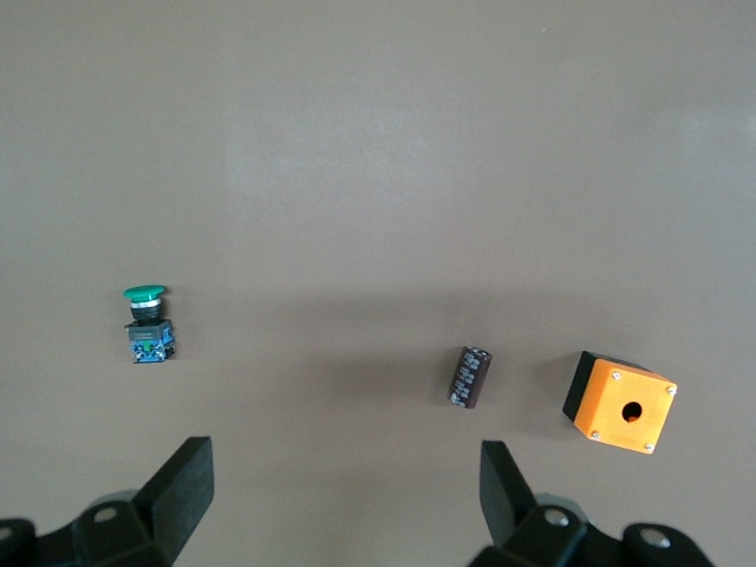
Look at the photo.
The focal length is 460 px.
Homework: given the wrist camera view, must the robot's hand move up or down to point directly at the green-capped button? Up
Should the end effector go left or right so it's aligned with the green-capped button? Left
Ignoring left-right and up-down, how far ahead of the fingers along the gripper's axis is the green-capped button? About 29.9 centimeters
